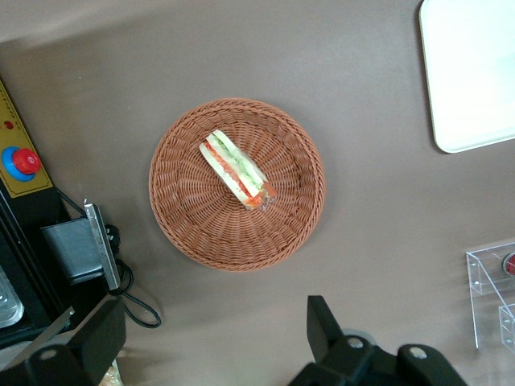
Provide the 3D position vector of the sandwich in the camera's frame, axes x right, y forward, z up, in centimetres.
(-2.5, 45.3, 3.0)
